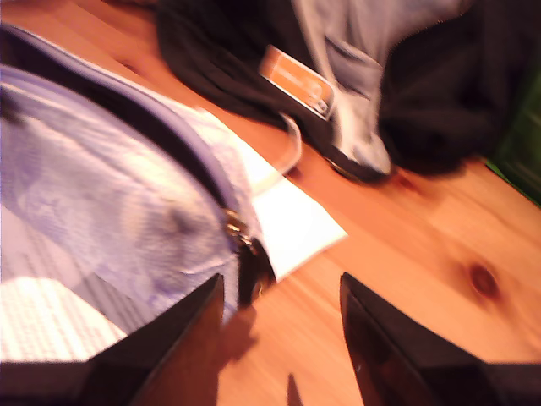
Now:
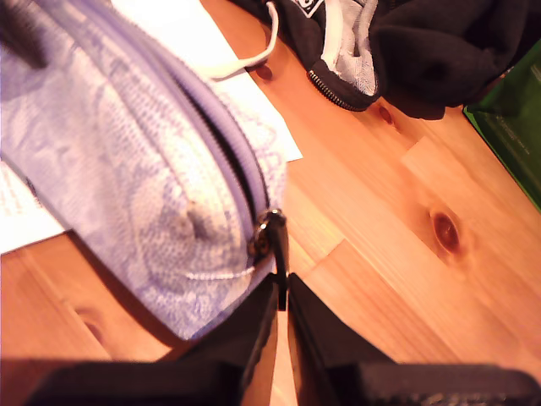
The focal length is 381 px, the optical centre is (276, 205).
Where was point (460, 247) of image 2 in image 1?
[500, 293]
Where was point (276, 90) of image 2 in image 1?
[308, 186]
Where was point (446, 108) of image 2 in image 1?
[468, 165]
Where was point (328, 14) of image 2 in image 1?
[341, 114]
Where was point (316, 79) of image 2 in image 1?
[339, 168]
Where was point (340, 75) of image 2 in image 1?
[358, 162]
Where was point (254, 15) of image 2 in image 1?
[281, 130]
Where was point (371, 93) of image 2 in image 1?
[387, 170]
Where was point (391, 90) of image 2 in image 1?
[408, 163]
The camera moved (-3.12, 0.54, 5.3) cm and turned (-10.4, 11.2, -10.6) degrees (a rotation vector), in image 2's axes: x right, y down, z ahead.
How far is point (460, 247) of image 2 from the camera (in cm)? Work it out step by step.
Same point in image 1: (500, 293)
Lens distortion: small
Without the rotation = (500, 293) rotated by (10.4, -11.2, 10.6) degrees = (393, 247)
Shift in x = 393 - 460 = -67 px
Pixels from centre = 393 - 276 = 117 px
Depth = (focal length * move right - pixels from centre * move ahead) / shift = (381 * (-3.12) - 117 * 5.3) / (-67) = (-1188.72 - 620.1) / (-67) = -1808.82 / (-67) = 27.0 cm
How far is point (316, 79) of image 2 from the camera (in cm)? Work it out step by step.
Same point in image 1: (339, 168)
Lens distortion: small
Without the rotation = (339, 168) rotated by (10.4, -11.2, 10.6) degrees = (277, 103)
Shift in x = 277 - 316 = -39 px
Pixels from centre = 277 - 276 = 1 px
Depth = (focal length * move right - pixels from centre * move ahead) / shift = (381 * (-3.12) - 1 * 5.3) / (-39) = (-1188.72 - 5.3) / (-39) = -1194.02 / (-39) = 30.6 cm
